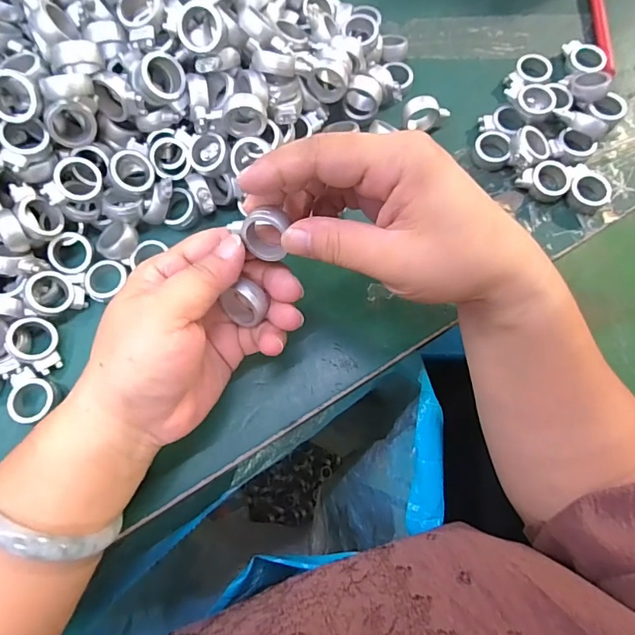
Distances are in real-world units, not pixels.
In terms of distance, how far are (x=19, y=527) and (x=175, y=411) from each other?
75 mm

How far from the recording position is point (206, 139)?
278 millimetres

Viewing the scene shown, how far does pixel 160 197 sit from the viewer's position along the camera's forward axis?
10.94 inches

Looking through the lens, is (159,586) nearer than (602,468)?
No

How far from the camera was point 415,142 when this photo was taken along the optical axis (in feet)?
0.586

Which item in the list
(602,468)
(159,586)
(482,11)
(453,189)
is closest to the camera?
(453,189)

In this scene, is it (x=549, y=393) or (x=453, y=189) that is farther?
(x=549, y=393)

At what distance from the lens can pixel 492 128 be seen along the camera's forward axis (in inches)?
12.17

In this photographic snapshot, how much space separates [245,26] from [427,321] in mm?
201

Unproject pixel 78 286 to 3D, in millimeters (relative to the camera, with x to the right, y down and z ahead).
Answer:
(-149, -19, 279)

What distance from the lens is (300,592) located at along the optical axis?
0.238 meters

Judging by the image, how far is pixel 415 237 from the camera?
0.186 meters

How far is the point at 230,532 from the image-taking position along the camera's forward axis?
74.8 cm

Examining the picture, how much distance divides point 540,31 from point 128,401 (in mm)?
391

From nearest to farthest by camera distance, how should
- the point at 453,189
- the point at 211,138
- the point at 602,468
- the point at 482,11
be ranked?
the point at 453,189 → the point at 602,468 → the point at 211,138 → the point at 482,11

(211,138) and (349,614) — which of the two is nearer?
(349,614)

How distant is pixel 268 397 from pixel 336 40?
237 mm

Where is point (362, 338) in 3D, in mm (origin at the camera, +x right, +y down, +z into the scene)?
(27, 13, 274)

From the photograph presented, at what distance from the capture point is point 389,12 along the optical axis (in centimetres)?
35.6

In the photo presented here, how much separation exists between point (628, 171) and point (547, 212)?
0.066 m

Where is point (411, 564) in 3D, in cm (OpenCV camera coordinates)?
(5.0, 13.2, 24.1)

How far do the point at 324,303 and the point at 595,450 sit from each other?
166 millimetres

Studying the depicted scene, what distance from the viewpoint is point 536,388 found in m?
0.230
